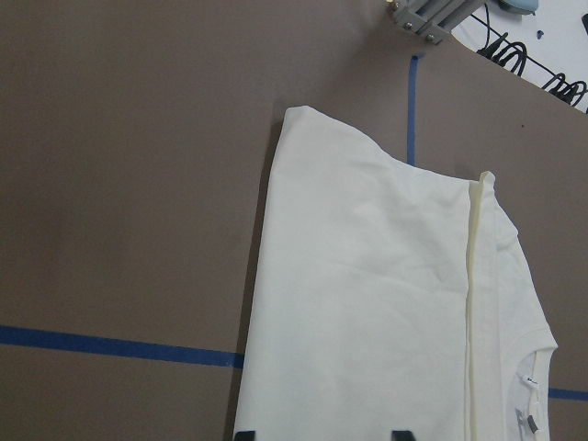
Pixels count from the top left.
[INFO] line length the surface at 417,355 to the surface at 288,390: 13 cm.
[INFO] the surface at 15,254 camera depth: 26 cm.
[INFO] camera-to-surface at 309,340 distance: 33 cm.
